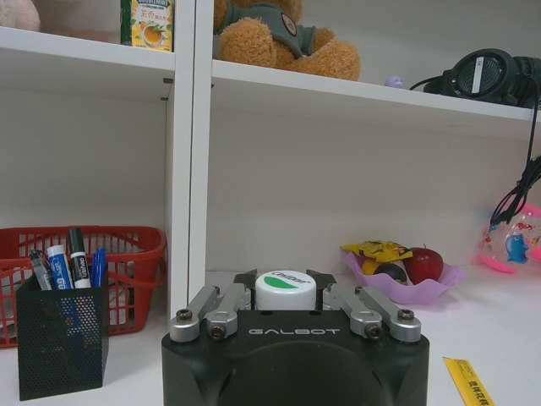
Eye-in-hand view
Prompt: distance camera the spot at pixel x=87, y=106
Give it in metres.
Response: About 0.520 metres.

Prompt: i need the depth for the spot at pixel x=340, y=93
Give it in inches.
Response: About 15.9 inches.

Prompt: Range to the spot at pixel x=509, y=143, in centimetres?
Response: About 84.0 centimetres.

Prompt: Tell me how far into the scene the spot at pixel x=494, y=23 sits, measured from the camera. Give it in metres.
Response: About 0.770 metres.

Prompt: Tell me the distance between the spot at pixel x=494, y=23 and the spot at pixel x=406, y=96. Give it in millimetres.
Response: About 559 millimetres.

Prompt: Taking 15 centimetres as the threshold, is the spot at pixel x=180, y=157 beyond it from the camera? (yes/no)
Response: Yes.

